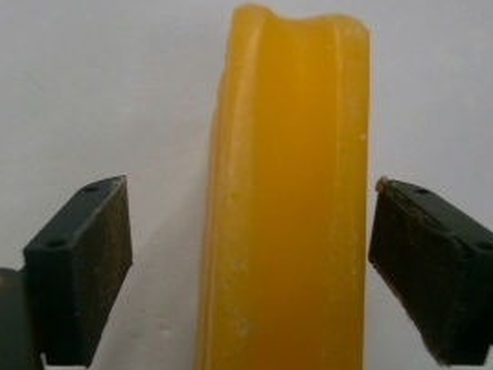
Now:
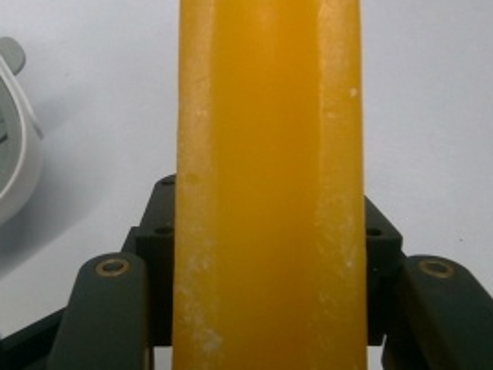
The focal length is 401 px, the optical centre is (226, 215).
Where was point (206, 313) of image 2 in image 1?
moved
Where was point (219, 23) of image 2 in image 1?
moved
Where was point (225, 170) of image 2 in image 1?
moved
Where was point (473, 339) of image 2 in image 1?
on the gripper
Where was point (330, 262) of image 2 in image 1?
moved
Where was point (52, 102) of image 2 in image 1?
out of view
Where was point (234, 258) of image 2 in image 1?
moved
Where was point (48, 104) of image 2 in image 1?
out of view
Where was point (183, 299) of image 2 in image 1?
moved
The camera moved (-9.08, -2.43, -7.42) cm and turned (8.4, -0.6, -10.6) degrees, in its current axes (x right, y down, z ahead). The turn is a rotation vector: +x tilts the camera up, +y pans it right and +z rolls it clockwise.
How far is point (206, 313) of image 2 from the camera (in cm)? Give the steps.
In image 1: it moved, so can't triangulate
Depth by eye ≈ 7.1 cm
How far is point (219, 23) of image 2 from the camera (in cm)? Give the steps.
In image 1: it moved, so can't triangulate
Depth by eye ≈ 7.5 cm
